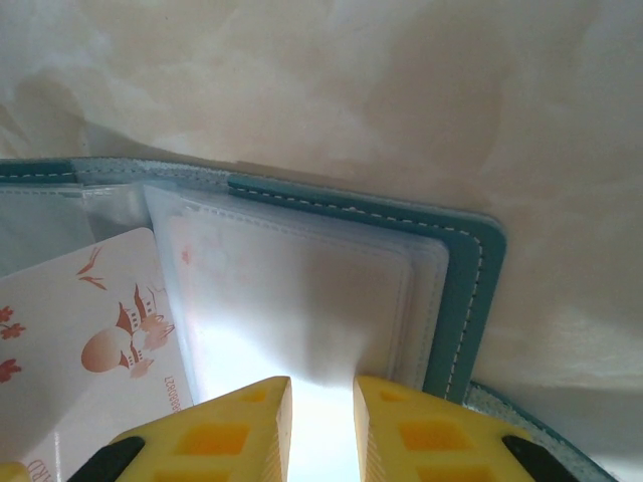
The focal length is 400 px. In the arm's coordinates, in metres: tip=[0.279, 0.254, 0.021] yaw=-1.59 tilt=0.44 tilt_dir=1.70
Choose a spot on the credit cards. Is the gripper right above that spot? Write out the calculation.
Credit cards: pixel (90, 351)
Going straight down, the gripper lands at: (332, 380)
Error right in the picture ~ -0.048 m
Error up in the picture ~ 0.013 m
Picture right, in the arm's axes = (cos(yaw), sin(yaw)) = (cos(-1.59), sin(-1.59)) = (-0.019, -1.000)
Picture up, in the arm's axes = (-sin(yaw), cos(yaw)) = (1.000, -0.019)
Move = error right * picture right + error up * picture up = -0.048 * (-0.019, -1.000) + 0.013 * (1.000, -0.019) = (0.014, 0.048) m
New position = tip + move = (0.279, 0.254) + (0.014, 0.048) = (0.293, 0.302) m
Distance to move = sqrt(0.014**2 + 0.048**2) = 0.050 m
Lined up (within 0.02 m)? 0.050 >= 0.02, so no
